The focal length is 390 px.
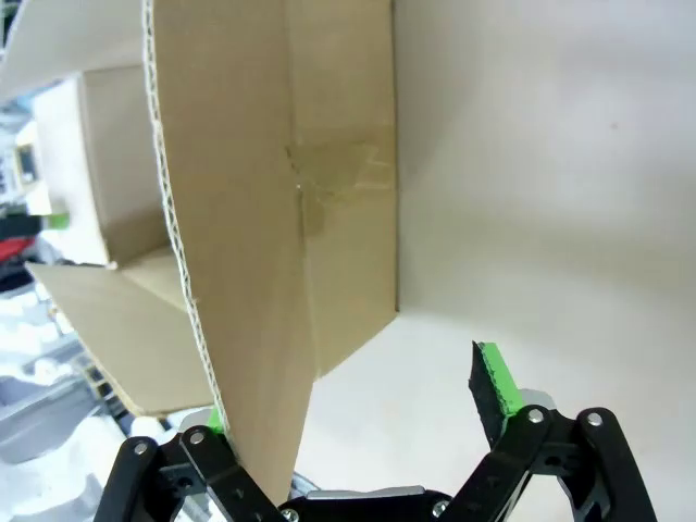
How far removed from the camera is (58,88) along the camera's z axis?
1.182 ft

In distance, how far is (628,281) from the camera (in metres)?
0.198

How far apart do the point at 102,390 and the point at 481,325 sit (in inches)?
172.09

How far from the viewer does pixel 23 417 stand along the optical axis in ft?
10.825

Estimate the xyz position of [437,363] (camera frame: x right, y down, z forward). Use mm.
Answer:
(73, 77, 312)

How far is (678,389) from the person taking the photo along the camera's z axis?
0.188 m

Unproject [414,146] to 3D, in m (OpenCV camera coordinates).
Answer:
(0.046, -0.085, 0.262)

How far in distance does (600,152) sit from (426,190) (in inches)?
4.77

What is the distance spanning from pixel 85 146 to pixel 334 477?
531 mm

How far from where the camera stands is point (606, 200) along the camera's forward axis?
194mm

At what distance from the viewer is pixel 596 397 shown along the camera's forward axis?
23.1cm

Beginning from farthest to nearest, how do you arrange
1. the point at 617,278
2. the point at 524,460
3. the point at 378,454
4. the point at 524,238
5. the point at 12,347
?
the point at 12,347, the point at 378,454, the point at 524,238, the point at 617,278, the point at 524,460

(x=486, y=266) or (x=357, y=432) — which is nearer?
(x=486, y=266)

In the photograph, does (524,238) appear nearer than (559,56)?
No

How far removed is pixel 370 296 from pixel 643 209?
18.7 cm

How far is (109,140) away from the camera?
0.417 metres

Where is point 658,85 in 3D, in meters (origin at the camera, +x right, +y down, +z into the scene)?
(0.170, -0.101, 0.151)

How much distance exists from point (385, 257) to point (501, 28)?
0.175 meters

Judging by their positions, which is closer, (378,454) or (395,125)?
(395,125)

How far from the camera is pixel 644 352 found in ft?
0.660

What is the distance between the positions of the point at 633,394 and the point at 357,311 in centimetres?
20.3

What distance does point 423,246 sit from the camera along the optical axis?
11.24 inches

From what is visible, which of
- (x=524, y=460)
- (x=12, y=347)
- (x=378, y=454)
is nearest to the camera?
(x=524, y=460)
